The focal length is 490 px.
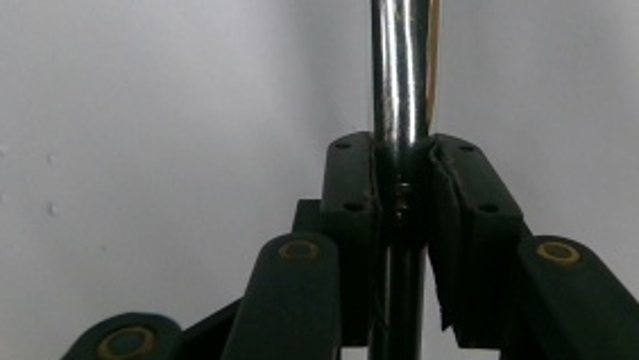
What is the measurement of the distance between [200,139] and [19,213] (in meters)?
0.060

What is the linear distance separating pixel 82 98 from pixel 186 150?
0.033 meters

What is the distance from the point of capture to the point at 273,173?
14.7cm

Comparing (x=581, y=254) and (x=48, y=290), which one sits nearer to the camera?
(x=581, y=254)

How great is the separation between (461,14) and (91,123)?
11.0 centimetres

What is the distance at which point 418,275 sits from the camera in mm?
93

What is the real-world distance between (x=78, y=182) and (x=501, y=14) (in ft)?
0.435

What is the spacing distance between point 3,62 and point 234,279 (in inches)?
3.57

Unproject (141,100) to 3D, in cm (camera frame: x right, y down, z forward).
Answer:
(-5.1, -2.3, 14.4)

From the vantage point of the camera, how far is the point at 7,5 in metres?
0.139

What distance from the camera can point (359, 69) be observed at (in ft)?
0.456

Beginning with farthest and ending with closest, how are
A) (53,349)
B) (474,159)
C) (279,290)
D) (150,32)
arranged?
(53,349) > (150,32) > (474,159) > (279,290)

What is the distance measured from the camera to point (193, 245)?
15.4 centimetres

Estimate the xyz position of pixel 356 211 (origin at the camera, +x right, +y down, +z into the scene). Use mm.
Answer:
(6, 5, 75)

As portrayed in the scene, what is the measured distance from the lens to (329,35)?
0.451ft

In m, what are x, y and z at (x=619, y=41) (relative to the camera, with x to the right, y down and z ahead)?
(0.087, -0.040, 0.133)

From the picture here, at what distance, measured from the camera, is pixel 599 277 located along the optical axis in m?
0.064

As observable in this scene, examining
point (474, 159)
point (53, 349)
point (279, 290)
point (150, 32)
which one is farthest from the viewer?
point (53, 349)

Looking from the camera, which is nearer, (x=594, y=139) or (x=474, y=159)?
(x=474, y=159)

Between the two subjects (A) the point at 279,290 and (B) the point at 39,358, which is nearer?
(A) the point at 279,290

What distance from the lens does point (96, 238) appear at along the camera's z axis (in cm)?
15.5

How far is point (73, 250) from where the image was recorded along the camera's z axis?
6.13 inches

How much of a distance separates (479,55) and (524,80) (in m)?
0.015
